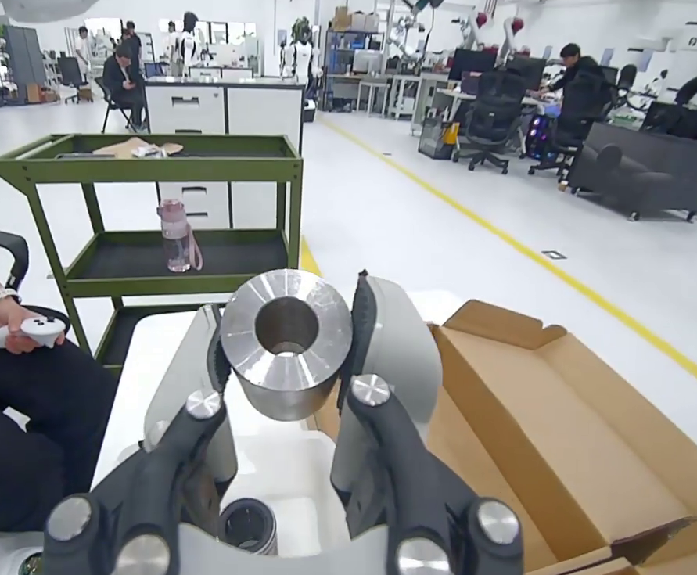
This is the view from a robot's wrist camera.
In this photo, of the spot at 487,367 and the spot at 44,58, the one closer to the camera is the spot at 487,367.
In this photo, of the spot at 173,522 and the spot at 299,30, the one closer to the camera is the spot at 173,522.
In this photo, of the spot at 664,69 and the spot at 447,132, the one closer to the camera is the spot at 664,69.
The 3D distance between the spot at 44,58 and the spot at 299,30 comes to three hundred forty-two centimetres.
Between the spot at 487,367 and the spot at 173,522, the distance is forty-nine centimetres.
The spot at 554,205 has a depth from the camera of three hundred ten centimetres.
